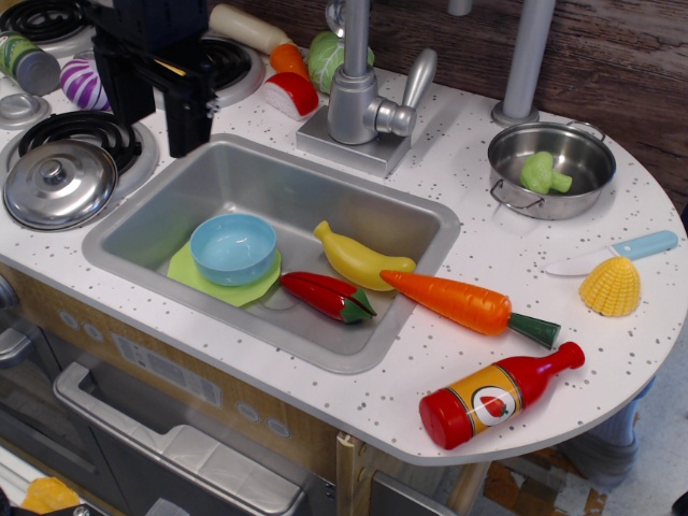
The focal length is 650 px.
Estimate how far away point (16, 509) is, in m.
0.261
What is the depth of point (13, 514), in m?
0.259
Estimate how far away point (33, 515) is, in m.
0.259
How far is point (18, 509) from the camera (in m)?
0.261
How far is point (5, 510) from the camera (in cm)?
26.1
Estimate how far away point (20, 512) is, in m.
0.260
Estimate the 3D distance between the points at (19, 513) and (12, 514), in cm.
0.3
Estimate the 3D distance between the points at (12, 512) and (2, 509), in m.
0.005
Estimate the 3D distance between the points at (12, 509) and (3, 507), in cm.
0.4
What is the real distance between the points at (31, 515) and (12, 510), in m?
0.009
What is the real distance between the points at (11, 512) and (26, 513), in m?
0.006
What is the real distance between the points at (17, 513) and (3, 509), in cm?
0.6
